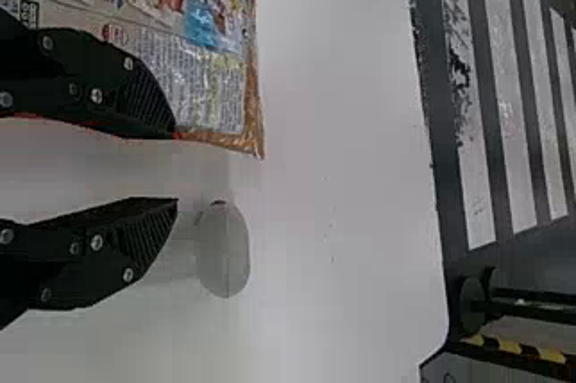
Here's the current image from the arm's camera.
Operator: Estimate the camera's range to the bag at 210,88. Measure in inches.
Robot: Approximately 11.4 inches.
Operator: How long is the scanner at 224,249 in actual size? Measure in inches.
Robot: Around 2.5 inches, longest side.
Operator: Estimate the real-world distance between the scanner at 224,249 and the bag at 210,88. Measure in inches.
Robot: Best guess: 4.7 inches.
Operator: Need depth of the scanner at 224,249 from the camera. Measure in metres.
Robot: 0.254 metres, roughly.
